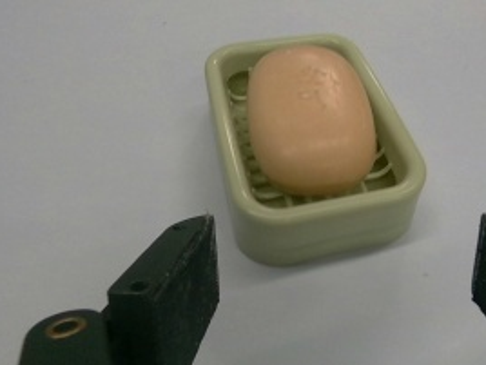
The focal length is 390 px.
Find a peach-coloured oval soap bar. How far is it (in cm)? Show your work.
Pixel: (311, 120)
Opposite edges: (248, 125), (371, 115)
Size in the image = sqrt((371 - 248)^2 + (125 - 115)^2) = 123 px
Actual size ≈ 5.4 cm
Distance = focal length * actual size / size in the image = 390 * 5.4 / 123 = 17.1 cm
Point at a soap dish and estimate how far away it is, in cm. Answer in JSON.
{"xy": [292, 229], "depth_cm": 15.3}
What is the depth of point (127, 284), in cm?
6.8
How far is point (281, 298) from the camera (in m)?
0.163
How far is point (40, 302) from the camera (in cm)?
15.8
